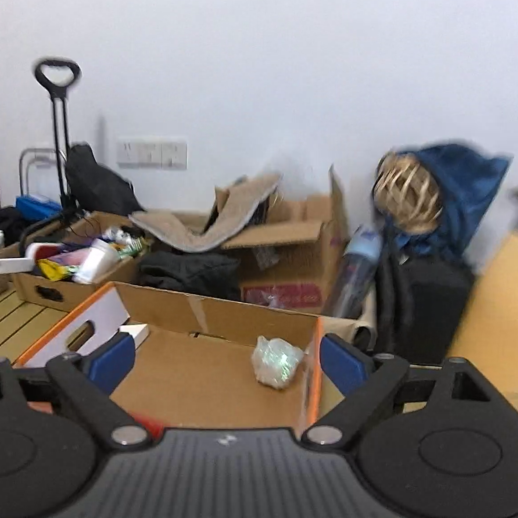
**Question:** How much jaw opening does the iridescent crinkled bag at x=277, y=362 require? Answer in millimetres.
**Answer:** It measures about 59 millimetres.

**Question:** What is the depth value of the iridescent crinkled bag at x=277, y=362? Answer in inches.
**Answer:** It's about 15.0 inches away.

